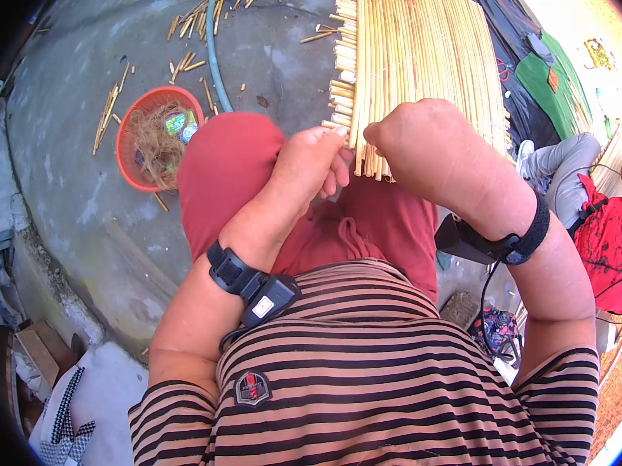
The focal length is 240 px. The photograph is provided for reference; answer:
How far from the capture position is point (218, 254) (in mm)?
224

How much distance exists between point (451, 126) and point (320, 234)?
0.26 m

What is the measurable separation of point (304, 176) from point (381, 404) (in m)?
0.20

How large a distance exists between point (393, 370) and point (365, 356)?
26 mm

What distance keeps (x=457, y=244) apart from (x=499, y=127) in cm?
39.2

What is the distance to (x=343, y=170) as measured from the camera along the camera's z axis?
0.26m

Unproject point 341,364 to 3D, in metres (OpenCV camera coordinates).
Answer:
(0.022, 0.101, 0.163)

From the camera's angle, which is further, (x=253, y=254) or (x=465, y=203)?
(x=253, y=254)

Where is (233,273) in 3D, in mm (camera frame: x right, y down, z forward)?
(-75, 39, 220)

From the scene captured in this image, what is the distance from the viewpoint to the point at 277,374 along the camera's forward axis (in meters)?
0.15

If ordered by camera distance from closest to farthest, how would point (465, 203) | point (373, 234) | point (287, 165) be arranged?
point (465, 203) → point (287, 165) → point (373, 234)

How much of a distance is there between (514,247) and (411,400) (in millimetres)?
136

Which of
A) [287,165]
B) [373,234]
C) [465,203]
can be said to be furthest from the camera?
[373,234]

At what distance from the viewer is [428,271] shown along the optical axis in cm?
36.9

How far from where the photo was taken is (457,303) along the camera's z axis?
747 mm

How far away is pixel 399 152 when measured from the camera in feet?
0.52

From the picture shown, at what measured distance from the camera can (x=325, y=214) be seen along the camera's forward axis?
15.71 inches

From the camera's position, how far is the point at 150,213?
0.60 meters

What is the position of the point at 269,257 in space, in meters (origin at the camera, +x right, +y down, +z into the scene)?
(-0.044, 0.026, 0.249)

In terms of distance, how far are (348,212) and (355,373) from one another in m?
0.28

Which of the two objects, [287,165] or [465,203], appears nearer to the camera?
[465,203]

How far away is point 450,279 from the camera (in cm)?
80.2
